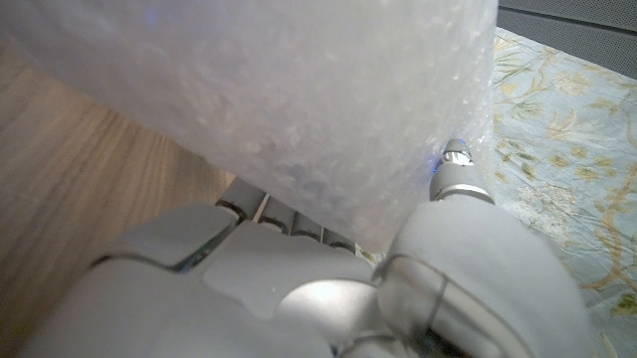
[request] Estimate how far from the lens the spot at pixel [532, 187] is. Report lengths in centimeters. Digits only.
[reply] 48.5
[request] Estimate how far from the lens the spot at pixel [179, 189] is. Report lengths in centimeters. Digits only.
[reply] 21.0
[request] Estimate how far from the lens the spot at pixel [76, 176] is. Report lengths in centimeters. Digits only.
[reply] 13.6
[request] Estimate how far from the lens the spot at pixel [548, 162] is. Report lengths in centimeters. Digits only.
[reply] 50.5
